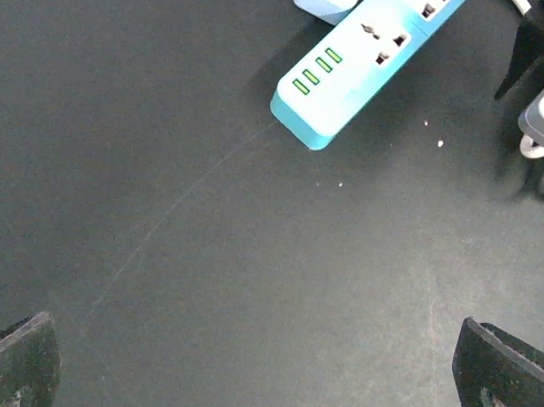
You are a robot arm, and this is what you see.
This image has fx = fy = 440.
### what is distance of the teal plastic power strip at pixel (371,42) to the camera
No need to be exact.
approx. 286 mm

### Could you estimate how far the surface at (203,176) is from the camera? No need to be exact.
approx. 287 mm

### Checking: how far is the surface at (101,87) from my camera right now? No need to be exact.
approx. 287 mm

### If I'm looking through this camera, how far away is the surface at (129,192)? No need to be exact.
approx. 279 mm

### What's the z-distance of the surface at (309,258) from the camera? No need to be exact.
approx. 288 mm

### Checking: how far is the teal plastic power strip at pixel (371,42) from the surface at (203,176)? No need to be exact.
approx. 142 mm

